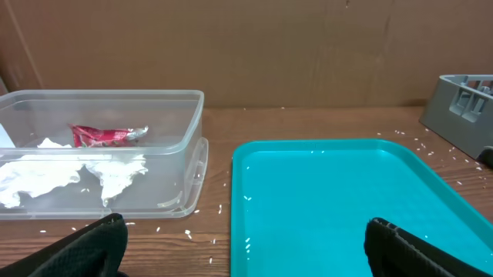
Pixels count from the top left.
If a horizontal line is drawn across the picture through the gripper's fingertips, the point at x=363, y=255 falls below it.
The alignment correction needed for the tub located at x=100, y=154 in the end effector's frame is 15.1 centimeters to the left and 5.5 centimeters down.
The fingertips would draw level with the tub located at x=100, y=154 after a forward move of 15.3 centimeters.
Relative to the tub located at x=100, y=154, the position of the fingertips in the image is lower.
